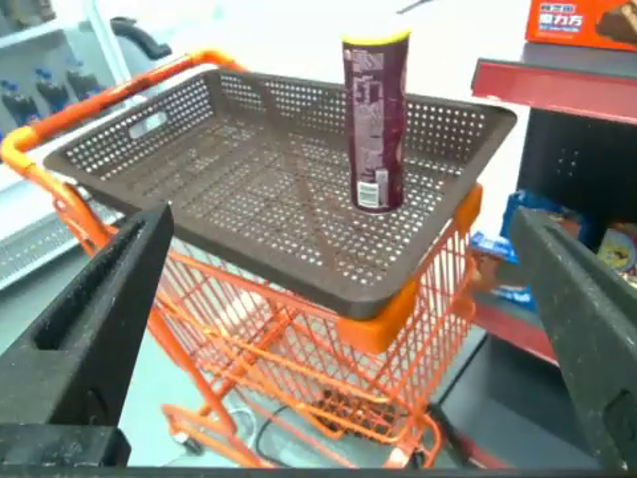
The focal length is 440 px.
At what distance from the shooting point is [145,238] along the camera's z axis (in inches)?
4.06

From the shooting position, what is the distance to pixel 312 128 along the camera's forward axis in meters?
0.584

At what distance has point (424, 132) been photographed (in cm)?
49.2

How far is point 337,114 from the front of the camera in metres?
0.556

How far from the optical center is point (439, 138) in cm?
48.4

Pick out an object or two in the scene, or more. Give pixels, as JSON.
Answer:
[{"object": "tall maroon chip can", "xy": [376, 120]}, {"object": "brown perforated basket", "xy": [226, 173]}]

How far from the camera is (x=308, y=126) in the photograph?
587mm

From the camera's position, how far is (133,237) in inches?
4.10
